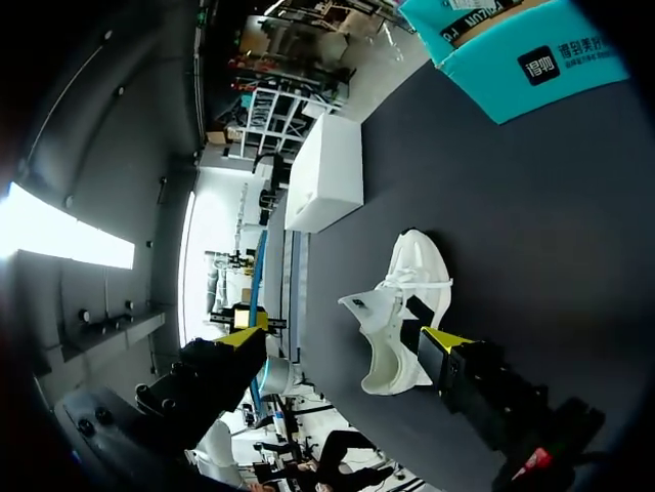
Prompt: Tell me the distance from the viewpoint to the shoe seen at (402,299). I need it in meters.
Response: Approximately 0.313 m

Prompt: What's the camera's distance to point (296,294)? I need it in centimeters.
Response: Approximately 115.8 cm

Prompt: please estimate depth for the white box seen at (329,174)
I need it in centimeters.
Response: Approximately 54.8 cm

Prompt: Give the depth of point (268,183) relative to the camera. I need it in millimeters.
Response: Approximately 3747 mm

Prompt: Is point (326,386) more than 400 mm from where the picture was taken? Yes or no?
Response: Yes

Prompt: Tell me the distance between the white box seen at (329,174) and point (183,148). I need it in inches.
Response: Approximately 204.3 in

